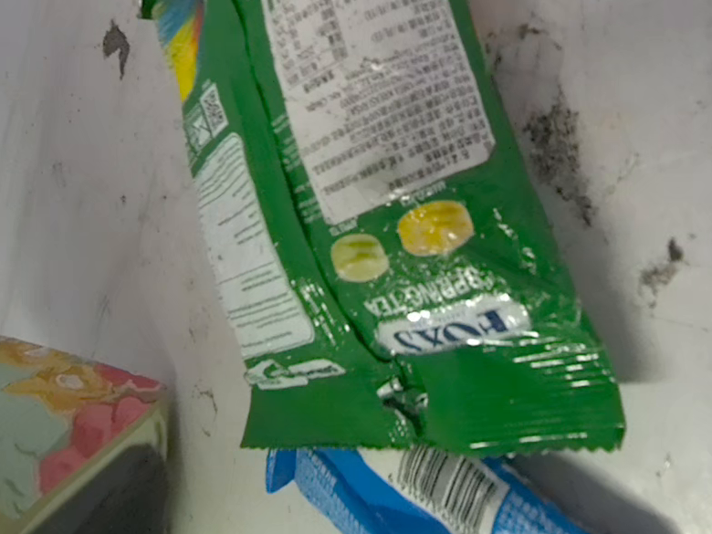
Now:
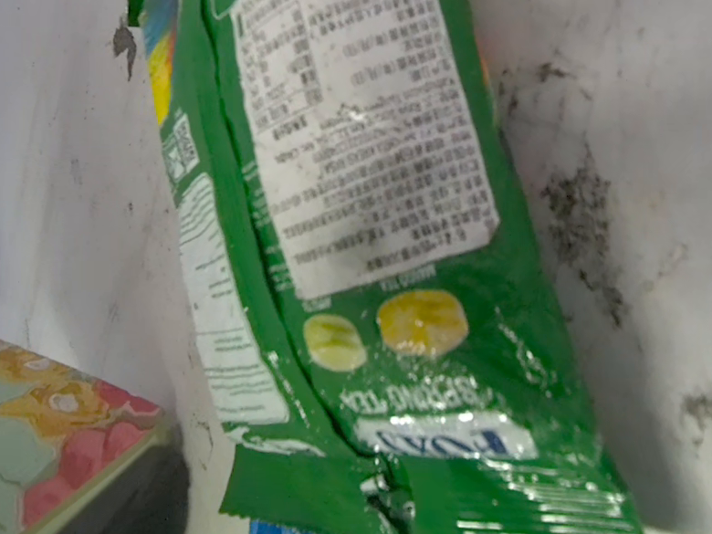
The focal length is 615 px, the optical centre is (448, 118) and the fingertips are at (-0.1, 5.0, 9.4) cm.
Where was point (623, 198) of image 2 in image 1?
[589, 123]
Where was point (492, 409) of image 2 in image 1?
[494, 291]
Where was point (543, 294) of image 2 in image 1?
[531, 199]
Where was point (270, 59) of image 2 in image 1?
[300, 27]
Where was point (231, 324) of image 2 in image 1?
[260, 261]
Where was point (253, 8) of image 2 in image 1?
out of view
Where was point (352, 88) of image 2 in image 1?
[373, 44]
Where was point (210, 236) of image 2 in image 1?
[237, 190]
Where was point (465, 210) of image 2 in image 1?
[468, 135]
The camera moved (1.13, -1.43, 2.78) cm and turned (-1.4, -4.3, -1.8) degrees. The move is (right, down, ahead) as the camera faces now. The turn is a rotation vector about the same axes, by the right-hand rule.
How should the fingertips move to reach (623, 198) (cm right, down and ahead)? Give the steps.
Same point in image 1: (589, 123)
Lens distortion: small
With the camera's turn undone = (589, 123) rotated by (1.4, 4.3, 1.8) degrees = (639, 113)
Shift in y = 113 - 198 = -85 px
Pixels from centre = 113 - 118 = -5 px
Depth = (focal length * move down - pixels from centre * move ahead) / shift = (615 * (-1.43) - (-5) * 2.78) / (-85) = (-879.45 - (-13.9)) / (-85) = -865.55 / (-85) = 10.2 cm
Right of the camera = (x - centre x) * depth / focal length = (623 - 448) * 10.2 / 615 = 2.9 cm
Down from the camera = (y - centre y) * depth / focal length = (198 - 118) * 10.2 / 615 = 1.3 cm
Offset = (right, down, depth) - fingertips = (2.9, 1.3, 10.2) - (-0.1, 5.0, 9.4) = (3.0, -3.7, 0.8) cm
Would closing now pinch that exact spot? no
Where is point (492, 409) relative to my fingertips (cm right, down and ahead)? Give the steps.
Same point in image 1: (494, 291)
Lens distortion: small
With the camera's turn undone = (494, 291) rotated by (1.4, 4.3, 1.8) degrees = (535, 278)
Shift in y = 278 - 409 = -131 px
Pixels from centre = 278 - 118 = 160 px
Depth = (focal length * move down - pixels from centre * move ahead) / shift = (615 * (-1.43) - 160 * 2.78) / (-131) = (-879.45 - 444.8) / (-131) = -1324.25 / (-131) = 10.1 cm
Right of the camera: about 0.7 cm
Down from the camera: about 4.5 cm
Offset = (right, down, depth) - fingertips = (0.7, 4.5, 10.1) - (-0.1, 5.0, 9.4) = (0.8, -0.5, 0.7) cm
Would closing now pinch that exact spot? maybe
